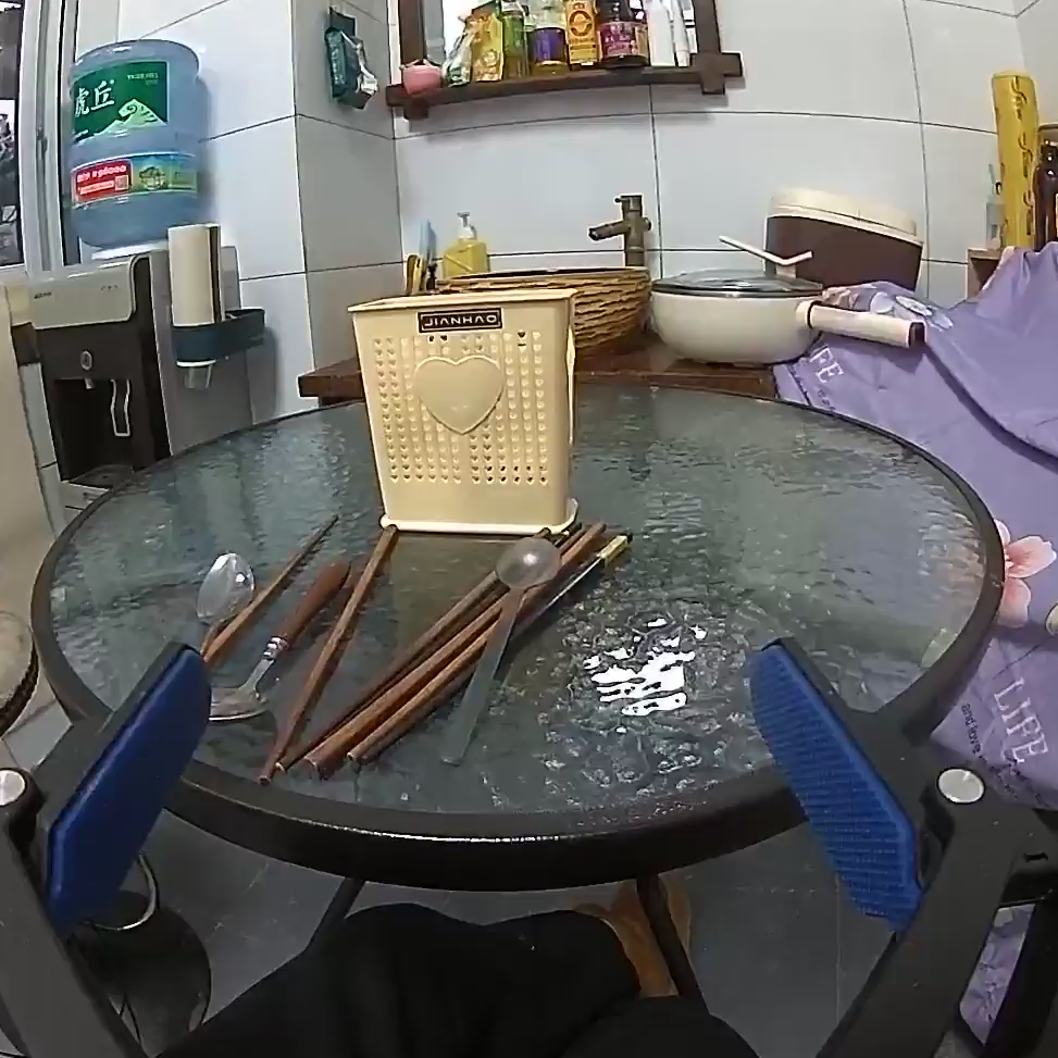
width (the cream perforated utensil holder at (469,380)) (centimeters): 13
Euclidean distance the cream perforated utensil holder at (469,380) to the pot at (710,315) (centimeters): 63
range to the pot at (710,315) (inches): 36
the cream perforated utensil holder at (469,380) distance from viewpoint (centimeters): 42
